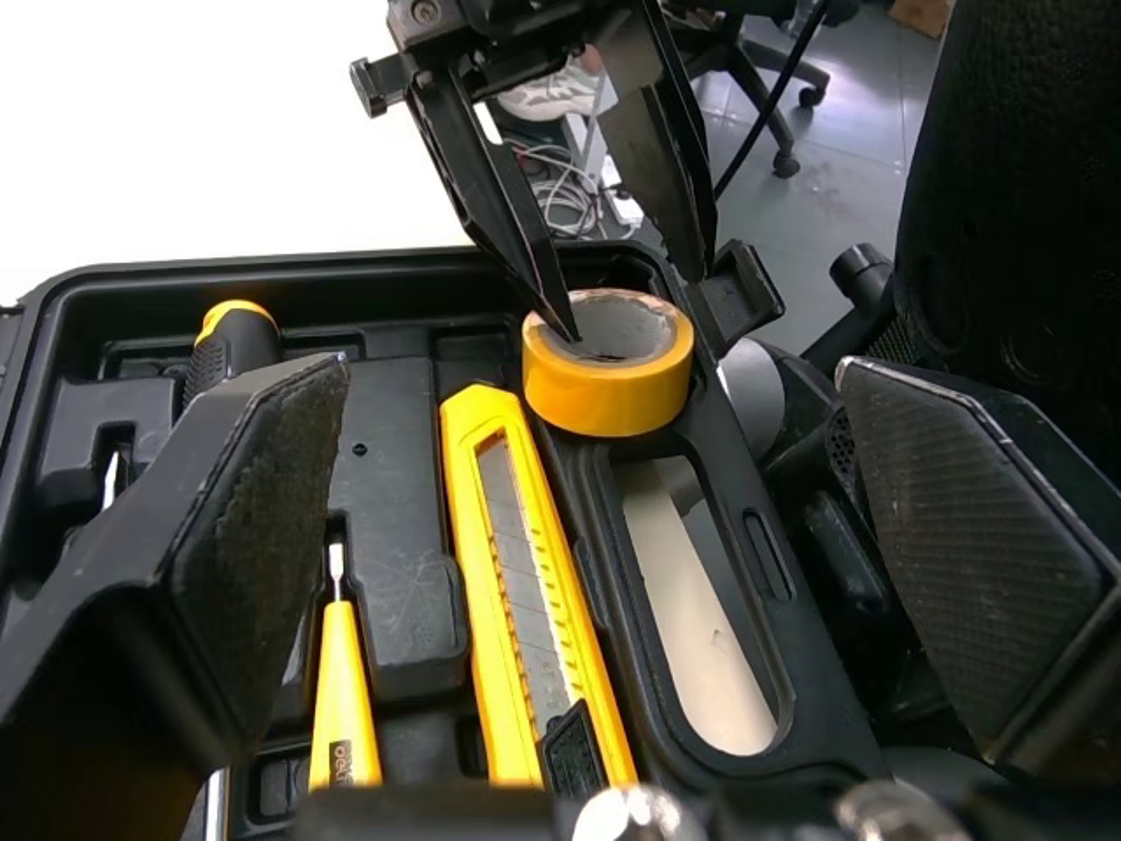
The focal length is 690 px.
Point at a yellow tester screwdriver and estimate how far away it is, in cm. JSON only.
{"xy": [342, 701], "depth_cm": 15.2}
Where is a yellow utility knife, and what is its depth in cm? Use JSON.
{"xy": [522, 579], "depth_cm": 17.9}
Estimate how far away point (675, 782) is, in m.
0.149
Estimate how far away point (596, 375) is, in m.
0.192
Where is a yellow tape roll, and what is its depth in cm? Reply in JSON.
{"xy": [601, 365], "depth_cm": 19.6}
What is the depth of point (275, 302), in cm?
22.8
